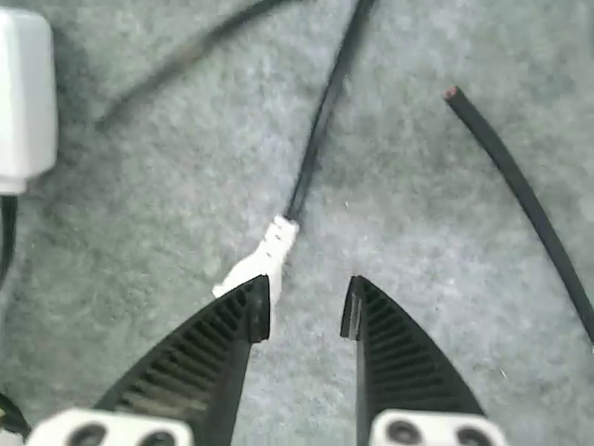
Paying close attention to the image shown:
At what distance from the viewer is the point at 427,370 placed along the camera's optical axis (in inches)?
3.58

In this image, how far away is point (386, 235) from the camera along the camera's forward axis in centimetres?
16.9

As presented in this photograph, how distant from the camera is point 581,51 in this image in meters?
0.14

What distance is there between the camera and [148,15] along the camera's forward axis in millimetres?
148

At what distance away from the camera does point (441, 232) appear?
167 mm

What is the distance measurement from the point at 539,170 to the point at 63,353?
21.0cm

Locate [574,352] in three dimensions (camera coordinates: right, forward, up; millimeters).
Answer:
(120, 180, -57)

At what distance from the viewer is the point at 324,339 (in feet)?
0.60

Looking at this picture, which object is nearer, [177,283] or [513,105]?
[513,105]

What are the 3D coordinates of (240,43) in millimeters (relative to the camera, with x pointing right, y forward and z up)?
(-19, 150, 62)

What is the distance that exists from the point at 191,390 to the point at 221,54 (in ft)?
0.38

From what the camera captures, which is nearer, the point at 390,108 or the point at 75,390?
the point at 390,108

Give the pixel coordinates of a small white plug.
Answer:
[249,269]

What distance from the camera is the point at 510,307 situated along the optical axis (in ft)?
0.57

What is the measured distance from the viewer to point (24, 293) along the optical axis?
0.586ft

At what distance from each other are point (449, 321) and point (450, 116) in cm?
8.5

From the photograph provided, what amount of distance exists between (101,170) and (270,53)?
79 mm
